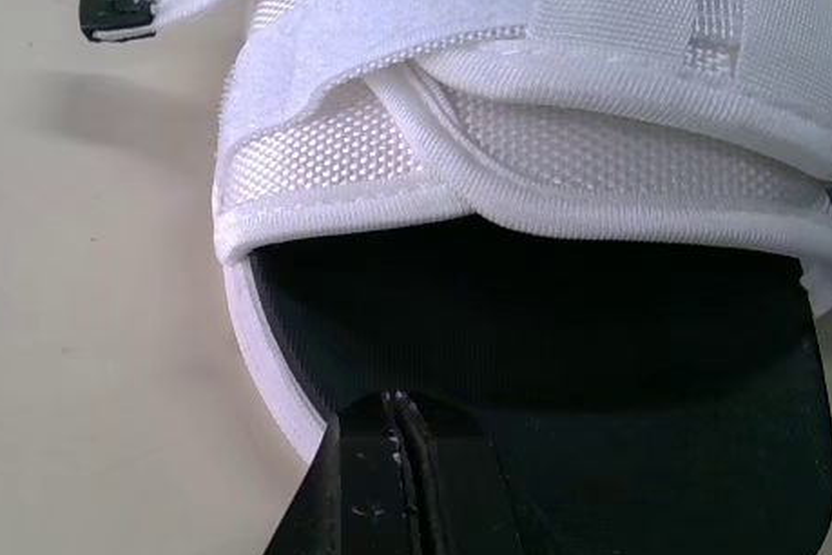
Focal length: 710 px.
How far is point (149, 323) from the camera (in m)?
0.119
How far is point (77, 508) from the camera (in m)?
0.102
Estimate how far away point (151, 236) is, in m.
0.130
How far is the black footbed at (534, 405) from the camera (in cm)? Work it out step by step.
Real size ~ 8.0 cm
Opposite edges: (296, 376), (830, 443)
Apparent size = sqrt((830 - 296)**2 + (443 - 376)**2) = 538 px
Distance = focal length * real size / apparent size = 710 * 8.0 / 538 = 10.6 cm
